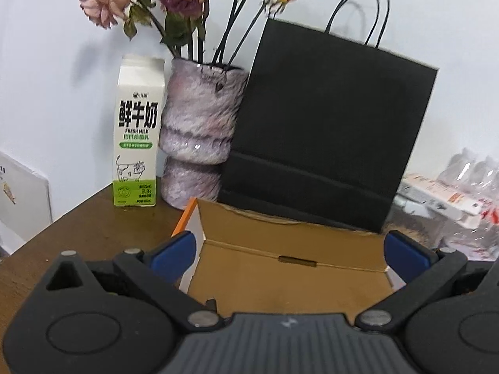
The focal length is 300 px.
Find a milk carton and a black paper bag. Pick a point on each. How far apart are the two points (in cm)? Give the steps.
Milk carton: at (142, 80), depth ≈ 36.9 cm
Black paper bag: at (330, 117), depth ≈ 39.8 cm
Difference across the image ≈ 27.1 cm
Depth difference = 39.8 − 36.9 = 2.9 cm
Total distance = √(difference across the image² + depth difference²) = √(27.1² + 2.9²) = 27.3 cm
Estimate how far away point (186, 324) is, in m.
0.056
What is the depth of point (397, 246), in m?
0.122
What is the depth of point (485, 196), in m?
0.479
